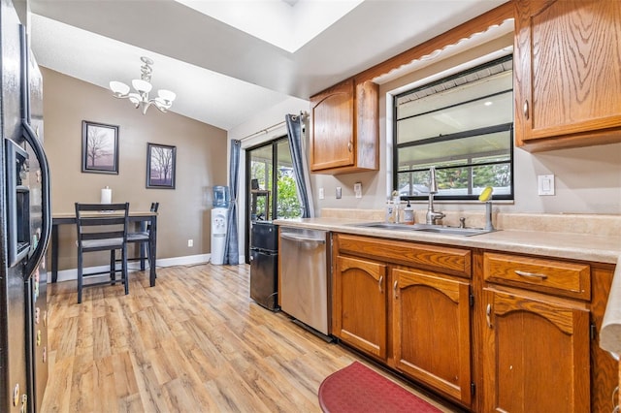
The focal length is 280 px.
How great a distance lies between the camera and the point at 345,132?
98.7 inches

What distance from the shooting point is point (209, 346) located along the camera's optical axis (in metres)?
2.06

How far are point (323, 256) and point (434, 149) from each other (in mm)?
1265

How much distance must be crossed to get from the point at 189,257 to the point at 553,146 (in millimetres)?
4890

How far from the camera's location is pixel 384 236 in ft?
5.51

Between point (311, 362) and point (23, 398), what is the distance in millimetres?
1404

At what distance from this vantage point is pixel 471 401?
4.29ft

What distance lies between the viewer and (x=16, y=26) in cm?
92

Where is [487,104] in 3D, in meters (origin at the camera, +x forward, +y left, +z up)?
(1.97, -1.26, 0.73)

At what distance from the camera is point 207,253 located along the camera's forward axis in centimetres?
500

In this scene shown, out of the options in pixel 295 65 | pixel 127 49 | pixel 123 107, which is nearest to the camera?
pixel 295 65

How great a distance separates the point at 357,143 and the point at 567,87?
1.36 metres

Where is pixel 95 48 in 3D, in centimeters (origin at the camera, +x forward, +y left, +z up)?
(311, 240, 176)

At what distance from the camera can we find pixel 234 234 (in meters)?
4.73

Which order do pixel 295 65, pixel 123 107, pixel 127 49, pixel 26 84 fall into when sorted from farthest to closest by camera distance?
1. pixel 123 107
2. pixel 127 49
3. pixel 295 65
4. pixel 26 84

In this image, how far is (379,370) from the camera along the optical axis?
1757 mm

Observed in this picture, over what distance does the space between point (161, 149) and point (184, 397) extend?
3998 mm

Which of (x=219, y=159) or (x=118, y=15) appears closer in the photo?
(x=118, y=15)

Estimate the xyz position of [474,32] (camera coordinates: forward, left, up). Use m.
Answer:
(1.72, -1.02, 1.08)

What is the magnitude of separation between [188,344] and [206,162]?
3.55 meters

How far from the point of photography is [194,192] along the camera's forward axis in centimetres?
488

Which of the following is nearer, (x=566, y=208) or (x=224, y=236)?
(x=566, y=208)
